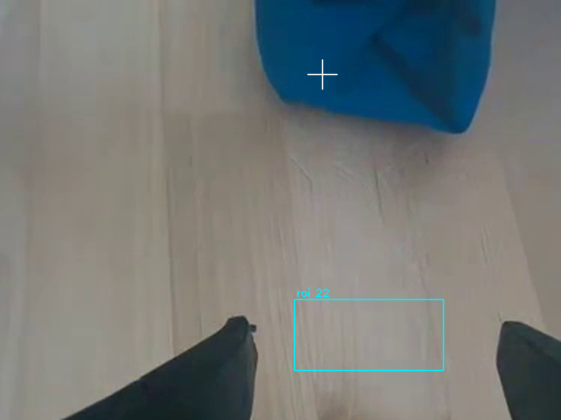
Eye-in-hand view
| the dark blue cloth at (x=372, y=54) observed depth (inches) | 7.1 |
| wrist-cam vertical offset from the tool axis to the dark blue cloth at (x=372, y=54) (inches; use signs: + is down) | -2.7 |
